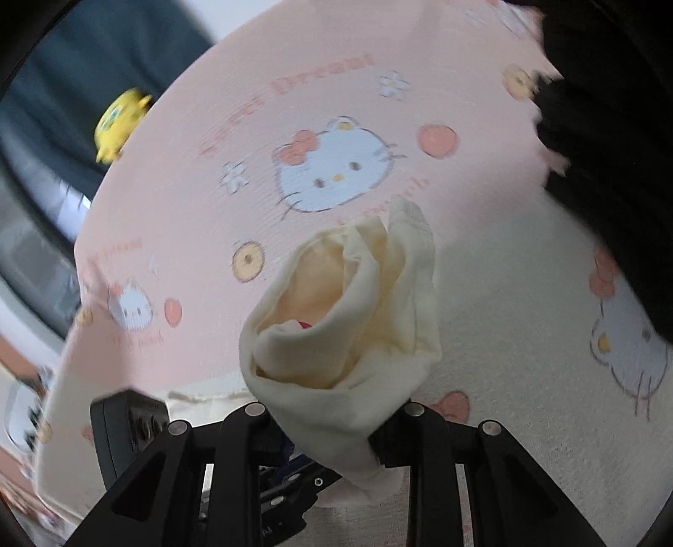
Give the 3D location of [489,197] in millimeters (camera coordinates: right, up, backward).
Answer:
(162, 93, -230)

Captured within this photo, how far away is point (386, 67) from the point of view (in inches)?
11.32

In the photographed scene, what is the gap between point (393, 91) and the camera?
29.3 centimetres

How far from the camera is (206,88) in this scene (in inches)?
12.45

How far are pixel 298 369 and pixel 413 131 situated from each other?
33.9 centimetres

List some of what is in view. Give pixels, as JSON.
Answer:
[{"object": "pink printed sheet", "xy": [176, 202]}]

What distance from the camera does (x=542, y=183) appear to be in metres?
0.194

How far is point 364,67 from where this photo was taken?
292 millimetres

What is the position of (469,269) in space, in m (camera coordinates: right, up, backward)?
(0.112, 0.014, -0.200)

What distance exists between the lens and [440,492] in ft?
0.140

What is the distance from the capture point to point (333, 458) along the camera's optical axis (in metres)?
0.070

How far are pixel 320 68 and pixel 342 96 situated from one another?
0.074 meters

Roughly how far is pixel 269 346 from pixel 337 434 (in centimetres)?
3.2

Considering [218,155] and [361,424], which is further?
[218,155]

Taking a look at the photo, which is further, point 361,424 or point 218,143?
point 218,143

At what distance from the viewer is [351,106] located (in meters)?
0.310

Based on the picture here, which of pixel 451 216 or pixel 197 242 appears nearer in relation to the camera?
pixel 451 216

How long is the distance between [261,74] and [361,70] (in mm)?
165
